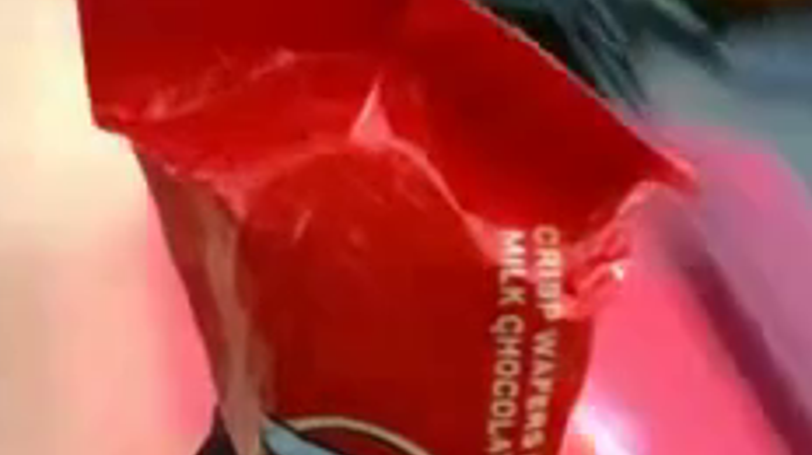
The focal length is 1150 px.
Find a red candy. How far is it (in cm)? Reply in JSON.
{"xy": [372, 250], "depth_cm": 6.8}
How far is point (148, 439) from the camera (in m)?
0.340
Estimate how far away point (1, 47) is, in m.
0.452
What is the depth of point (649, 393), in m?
0.429
